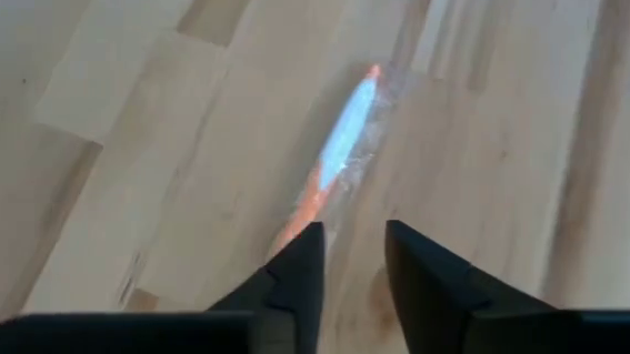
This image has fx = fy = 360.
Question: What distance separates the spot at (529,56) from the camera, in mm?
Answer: ~183mm.

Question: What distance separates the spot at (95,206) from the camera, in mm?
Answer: ~173mm.

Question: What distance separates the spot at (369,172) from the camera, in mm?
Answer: ~172mm.

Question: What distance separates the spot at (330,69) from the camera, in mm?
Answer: ~183mm.

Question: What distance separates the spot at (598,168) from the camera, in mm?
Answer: ~170mm.

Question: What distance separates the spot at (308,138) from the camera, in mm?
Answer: ~176mm.

